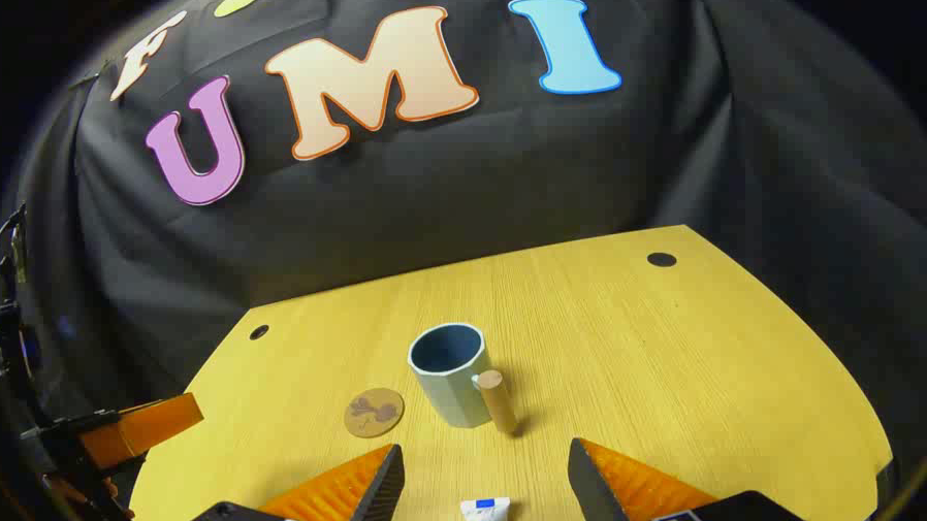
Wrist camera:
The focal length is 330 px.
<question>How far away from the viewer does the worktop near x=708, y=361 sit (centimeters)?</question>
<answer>33.7 centimeters</answer>
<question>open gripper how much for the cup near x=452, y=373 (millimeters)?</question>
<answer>68 millimeters</answer>
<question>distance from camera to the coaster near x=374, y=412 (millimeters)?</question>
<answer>396 millimeters</answer>
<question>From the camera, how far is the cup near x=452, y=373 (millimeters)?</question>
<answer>301 millimeters</answer>
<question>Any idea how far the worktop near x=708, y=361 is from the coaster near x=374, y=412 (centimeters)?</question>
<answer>43.4 centimeters</answer>
